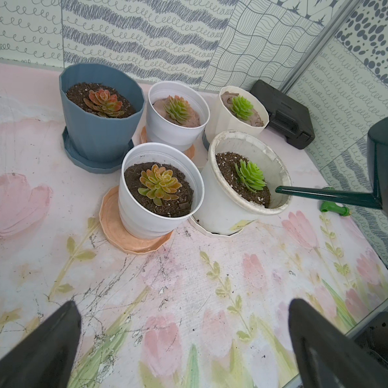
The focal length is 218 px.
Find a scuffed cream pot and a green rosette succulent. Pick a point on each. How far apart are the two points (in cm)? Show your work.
Scuffed cream pot: pixel (216, 204), depth ≈ 37.0 cm
Green rosette succulent: pixel (249, 175), depth ≈ 39.3 cm
Gap across the image ≈ 7.9 cm
Depth gap = 39.3 - 37.0 = 2.3 cm
Total distance = √(gap across the image² + depth gap²) = √(7.9² + 2.3²) = 8.2 cm
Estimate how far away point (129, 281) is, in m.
0.345
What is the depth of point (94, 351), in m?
0.286
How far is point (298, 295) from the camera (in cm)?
45.4
